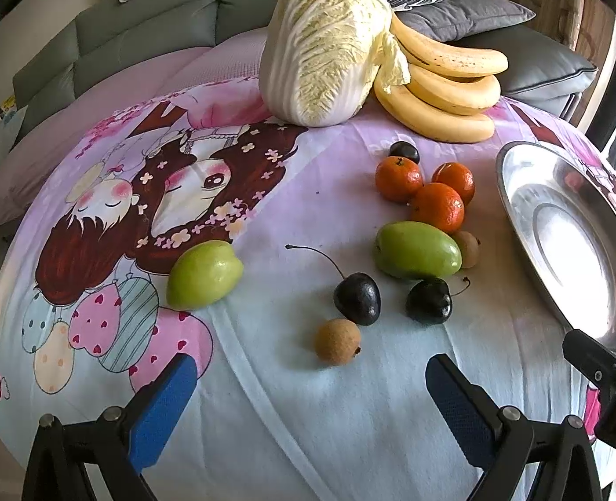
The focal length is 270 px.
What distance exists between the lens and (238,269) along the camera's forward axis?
16.5cm

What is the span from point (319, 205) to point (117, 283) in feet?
0.57

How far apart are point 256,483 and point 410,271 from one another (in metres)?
0.15

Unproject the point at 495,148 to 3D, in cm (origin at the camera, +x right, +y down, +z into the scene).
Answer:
(22.1, -12.9, 24.9)

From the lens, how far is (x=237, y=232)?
19.6 cm

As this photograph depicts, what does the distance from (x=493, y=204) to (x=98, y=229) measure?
0.37m

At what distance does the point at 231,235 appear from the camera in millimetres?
195

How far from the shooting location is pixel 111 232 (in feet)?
0.68

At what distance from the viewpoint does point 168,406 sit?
0.07m

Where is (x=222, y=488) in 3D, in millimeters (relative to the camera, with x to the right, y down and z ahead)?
(-49, 130, 100)

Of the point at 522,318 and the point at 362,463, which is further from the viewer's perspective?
the point at 522,318

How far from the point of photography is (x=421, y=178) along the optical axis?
18.9 centimetres

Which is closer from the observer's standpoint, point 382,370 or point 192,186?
point 382,370

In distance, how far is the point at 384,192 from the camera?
197 millimetres

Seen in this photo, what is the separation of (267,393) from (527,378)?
0.552ft

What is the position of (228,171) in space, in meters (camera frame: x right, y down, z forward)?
(-0.072, -0.074, 0.234)

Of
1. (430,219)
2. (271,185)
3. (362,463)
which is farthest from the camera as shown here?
(271,185)

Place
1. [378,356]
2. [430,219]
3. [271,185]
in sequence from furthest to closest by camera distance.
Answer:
[271,185] > [430,219] > [378,356]

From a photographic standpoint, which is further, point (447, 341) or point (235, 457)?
point (447, 341)

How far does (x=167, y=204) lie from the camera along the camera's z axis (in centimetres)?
22.0

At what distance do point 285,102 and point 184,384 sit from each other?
24.1 centimetres

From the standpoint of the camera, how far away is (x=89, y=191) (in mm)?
231

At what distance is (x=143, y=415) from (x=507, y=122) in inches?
18.99
